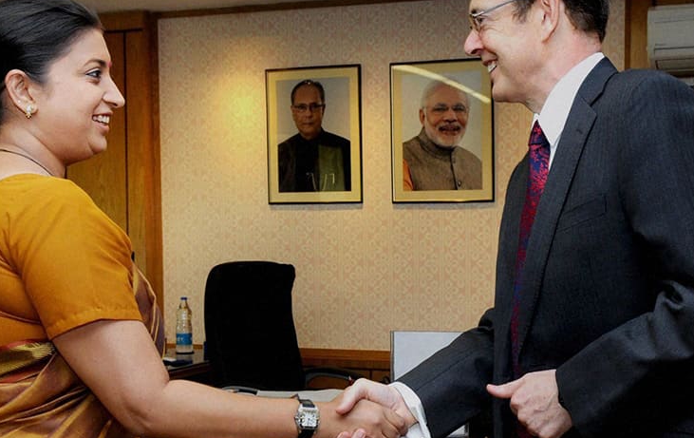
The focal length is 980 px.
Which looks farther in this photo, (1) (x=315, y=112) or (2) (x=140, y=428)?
(1) (x=315, y=112)

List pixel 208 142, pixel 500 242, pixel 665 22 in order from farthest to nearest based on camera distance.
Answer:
pixel 208 142
pixel 665 22
pixel 500 242

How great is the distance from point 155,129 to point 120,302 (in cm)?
517

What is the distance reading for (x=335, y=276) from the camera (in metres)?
6.18

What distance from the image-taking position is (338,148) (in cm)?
616

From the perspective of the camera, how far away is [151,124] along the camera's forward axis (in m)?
6.55

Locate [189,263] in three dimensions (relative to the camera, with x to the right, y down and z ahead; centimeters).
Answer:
(-106, 30, 652)

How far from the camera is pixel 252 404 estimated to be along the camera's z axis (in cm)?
173

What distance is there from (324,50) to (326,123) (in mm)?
465

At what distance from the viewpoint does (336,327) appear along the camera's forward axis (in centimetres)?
618

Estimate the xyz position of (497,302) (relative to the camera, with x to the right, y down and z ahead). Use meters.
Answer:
(0.29, 0.16, 1.89)

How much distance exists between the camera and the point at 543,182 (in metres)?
1.81

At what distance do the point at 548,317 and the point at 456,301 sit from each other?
4.34 metres

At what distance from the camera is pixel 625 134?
1604mm

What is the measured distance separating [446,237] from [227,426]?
4407 millimetres

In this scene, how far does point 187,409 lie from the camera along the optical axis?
5.37ft

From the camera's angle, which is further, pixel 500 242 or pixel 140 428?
pixel 500 242

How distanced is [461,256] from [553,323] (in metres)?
4.31

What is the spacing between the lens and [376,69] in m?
6.09

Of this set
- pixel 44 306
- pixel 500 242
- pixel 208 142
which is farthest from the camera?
pixel 208 142

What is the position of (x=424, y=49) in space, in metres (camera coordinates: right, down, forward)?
(0.47, -1.03, 6.00)

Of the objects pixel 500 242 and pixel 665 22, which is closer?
pixel 500 242

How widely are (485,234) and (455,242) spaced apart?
0.19 m
